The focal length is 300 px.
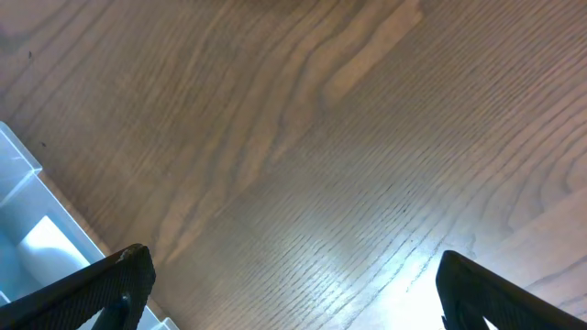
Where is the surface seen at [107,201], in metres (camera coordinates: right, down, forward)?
(-0.185, 0.038, 0.299)

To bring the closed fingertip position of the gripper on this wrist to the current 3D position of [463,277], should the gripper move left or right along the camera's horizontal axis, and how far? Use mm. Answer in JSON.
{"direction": "right", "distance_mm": 47}

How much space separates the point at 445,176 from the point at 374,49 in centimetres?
11.7

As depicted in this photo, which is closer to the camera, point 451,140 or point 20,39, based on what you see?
point 451,140

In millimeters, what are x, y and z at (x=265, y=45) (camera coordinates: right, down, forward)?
(-21, -98, 245)

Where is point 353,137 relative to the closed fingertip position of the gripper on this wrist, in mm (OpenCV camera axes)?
(52, -56, 154)

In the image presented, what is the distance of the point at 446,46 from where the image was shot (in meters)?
0.224

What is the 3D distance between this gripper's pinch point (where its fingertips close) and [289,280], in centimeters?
20.3

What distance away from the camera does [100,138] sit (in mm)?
287

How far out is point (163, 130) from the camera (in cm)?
27.4

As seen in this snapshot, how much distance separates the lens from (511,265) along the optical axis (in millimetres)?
248

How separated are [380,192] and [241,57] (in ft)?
0.539

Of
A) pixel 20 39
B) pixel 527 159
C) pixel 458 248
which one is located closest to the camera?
pixel 527 159

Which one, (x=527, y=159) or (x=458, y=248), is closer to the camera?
(x=527, y=159)

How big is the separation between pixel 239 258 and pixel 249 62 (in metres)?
0.180

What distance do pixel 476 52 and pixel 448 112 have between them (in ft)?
0.155

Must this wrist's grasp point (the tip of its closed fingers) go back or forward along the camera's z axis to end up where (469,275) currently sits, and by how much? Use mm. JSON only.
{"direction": "back", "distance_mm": 18}

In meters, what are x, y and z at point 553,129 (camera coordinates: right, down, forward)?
(0.199, -0.026, 0.224)

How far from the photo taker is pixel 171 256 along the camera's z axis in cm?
29.9

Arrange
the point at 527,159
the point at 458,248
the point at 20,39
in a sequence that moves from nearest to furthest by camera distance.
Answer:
the point at 527,159, the point at 458,248, the point at 20,39

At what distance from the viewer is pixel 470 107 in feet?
0.754

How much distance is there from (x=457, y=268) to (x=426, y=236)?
18.8 cm

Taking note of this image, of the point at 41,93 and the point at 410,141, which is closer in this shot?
the point at 410,141

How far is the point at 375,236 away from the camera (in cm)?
26.2

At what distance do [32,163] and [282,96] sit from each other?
26.9cm

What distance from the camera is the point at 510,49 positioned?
0.218 meters

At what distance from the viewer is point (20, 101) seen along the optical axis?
0.293m
